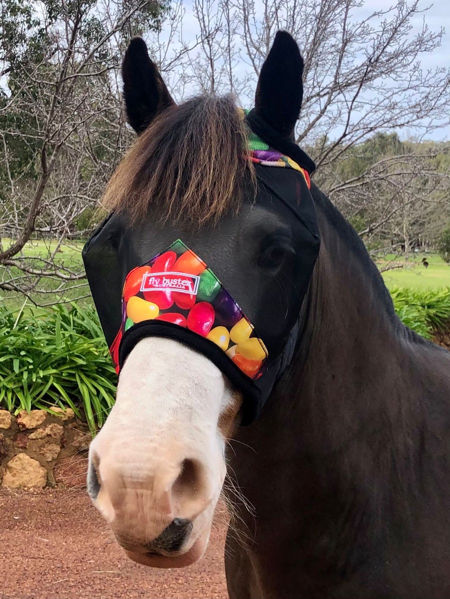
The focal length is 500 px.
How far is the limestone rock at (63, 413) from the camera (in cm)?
513.7
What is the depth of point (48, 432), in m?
5.04
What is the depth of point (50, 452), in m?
5.05
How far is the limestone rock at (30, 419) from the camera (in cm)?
500.4
